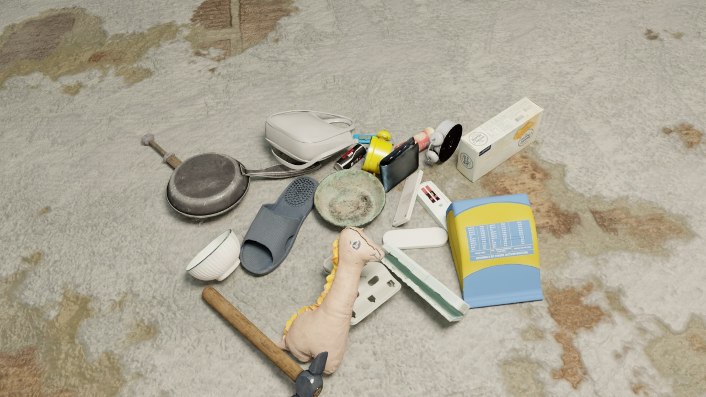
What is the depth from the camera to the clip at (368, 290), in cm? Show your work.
Opposite edges: (329, 256), (372, 311)
Actual size parallel to the image plane ≈ 13.8 cm
Size in pixels = √((372 − 329)² + (311 − 256)²) = 70 px
Focal length ≈ 510 px
Depth = focal length × actual size / size in pixels = 510 × 13.8 / 70 = 100.5 cm
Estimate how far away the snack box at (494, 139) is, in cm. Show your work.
Opposite edges: (457, 167), (543, 108)
Actual size parallel to the image plane ≈ 23.6 cm
Size in pixels = √((543 − 457)² + (167 − 108)²) = 104 px
Depth = focal length × actual size / size in pixels = 510 × 23.6 / 104 = 115.7 cm
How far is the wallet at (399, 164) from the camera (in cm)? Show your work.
Opposite edges: (380, 178), (419, 149)
Actual size parallel to the image plane ≈ 10.9 cm
Size in pixels = √((419 − 380)² + (178 − 149)²) = 49 px
Depth = focal length × actual size / size in pixels = 510 × 10.9 / 49 = 113.4 cm
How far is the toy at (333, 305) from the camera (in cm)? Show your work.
Opposite edges: (372, 239), (301, 362)
Actual size parallel to the image plane ≈ 25.4 cm
Size in pixels = √((372 − 301)² + (362 − 239)²) = 142 px
Depth = focal length × actual size / size in pixels = 510 × 25.4 / 142 = 91.2 cm
